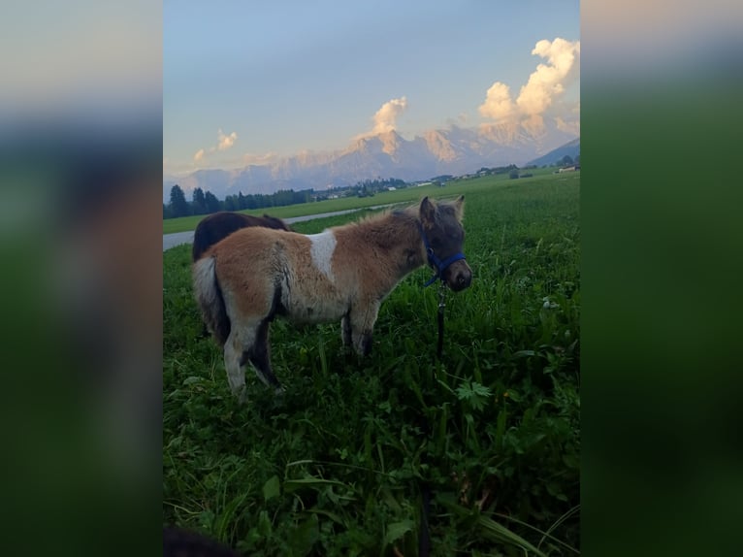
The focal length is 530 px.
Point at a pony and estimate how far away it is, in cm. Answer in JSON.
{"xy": [320, 279], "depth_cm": 218.2}
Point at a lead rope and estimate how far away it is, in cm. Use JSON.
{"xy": [440, 318], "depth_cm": 210.0}
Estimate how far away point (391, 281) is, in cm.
227.2
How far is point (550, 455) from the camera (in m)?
1.864
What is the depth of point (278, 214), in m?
2.198
